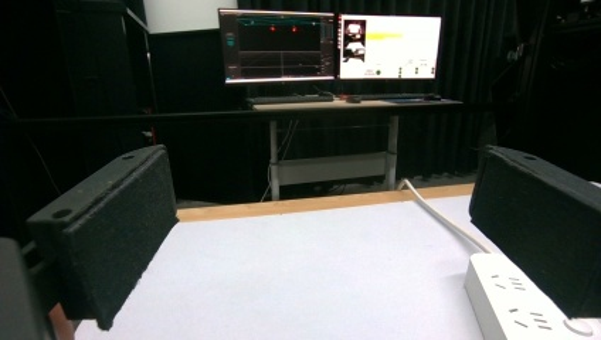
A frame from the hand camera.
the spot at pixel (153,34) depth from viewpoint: 185.5 centimetres
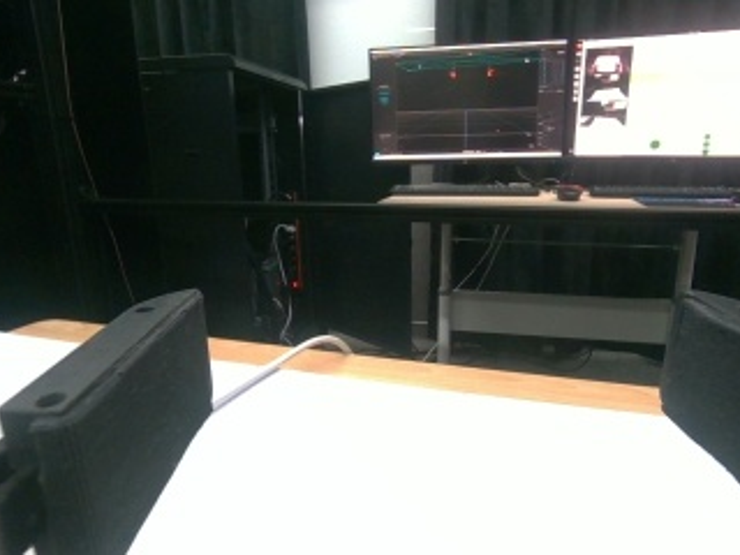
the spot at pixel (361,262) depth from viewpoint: 214.0 centimetres
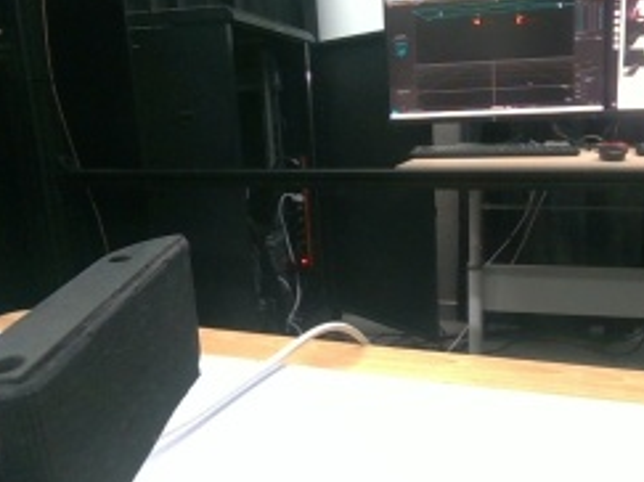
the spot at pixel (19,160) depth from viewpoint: 142.0 centimetres
